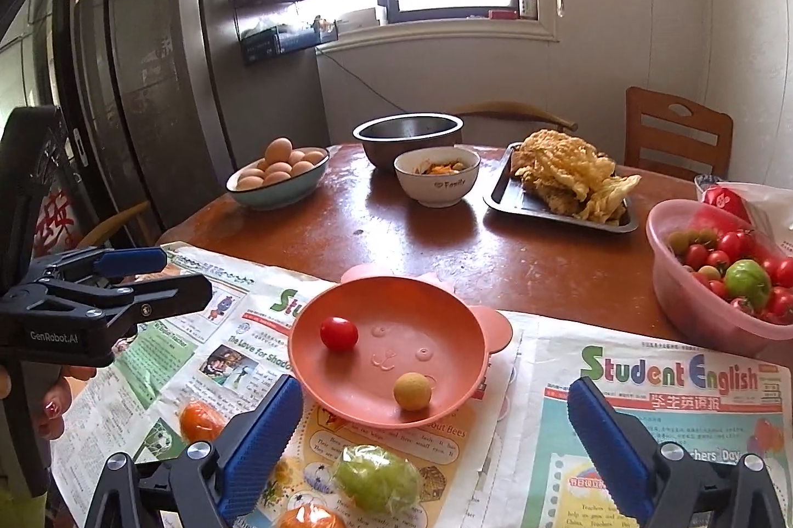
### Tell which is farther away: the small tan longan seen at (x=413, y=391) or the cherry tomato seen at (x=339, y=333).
The cherry tomato is the more distant one.

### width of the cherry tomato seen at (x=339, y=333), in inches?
Best guess: 1.2 inches.

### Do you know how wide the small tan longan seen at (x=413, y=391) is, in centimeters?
That'd be about 2.5 centimeters.

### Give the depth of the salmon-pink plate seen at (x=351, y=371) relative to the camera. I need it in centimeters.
The depth is 25.0 centimeters.

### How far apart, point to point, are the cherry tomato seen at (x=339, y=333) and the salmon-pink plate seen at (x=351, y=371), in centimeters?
About 3.1 centimeters, straight-line.

